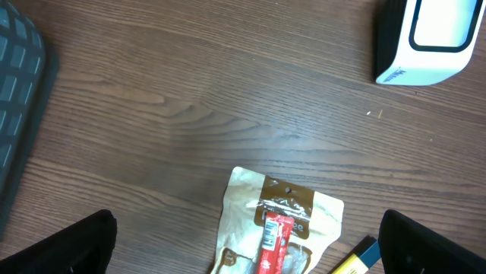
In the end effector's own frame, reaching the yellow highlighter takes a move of 15.1 centimetres right, 20.6 centimetres down and 14.2 centimetres forward.
